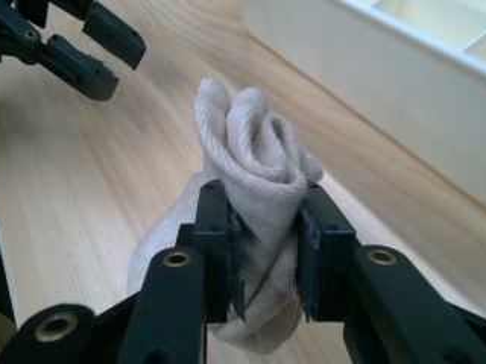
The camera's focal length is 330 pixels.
The distance between the camera and pixel (146, 222) comes out to 20.4 centimeters.
In camera coordinates, the rolled beige sock @ (253, 137) has a depth of 9.3 centimeters.
In this image, the depth of pixel (316, 105) is roughly 22.7 centimeters.
Seen from the camera, pixel (164, 189) lies at a depth of 21.5 centimeters.
Relative to the camera, pixel (84, 164) sits at a depth of 23.9 centimeters.
The camera depth at pixel (269, 291) is 8.8 centimeters.
Measured point to point, pixel (368, 237) and the rolled beige sock @ (253, 137) are 11.1 centimeters apart.
